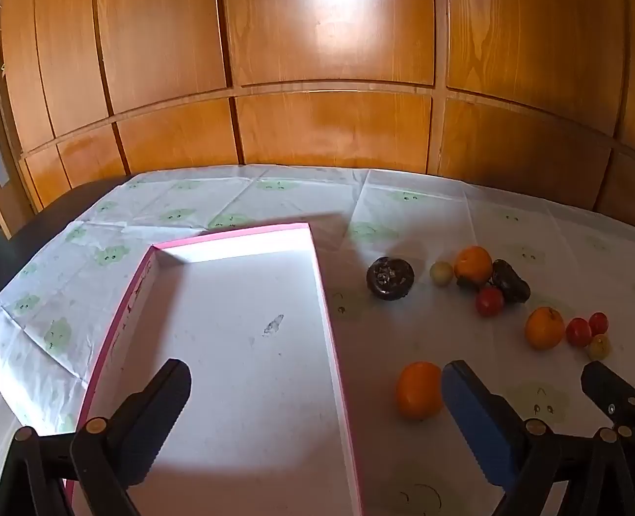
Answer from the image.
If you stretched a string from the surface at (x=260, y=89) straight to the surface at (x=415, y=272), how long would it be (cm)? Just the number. 43.9
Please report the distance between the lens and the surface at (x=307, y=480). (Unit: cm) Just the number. 14.6
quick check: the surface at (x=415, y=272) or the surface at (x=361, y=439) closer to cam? surface at (x=361, y=439)
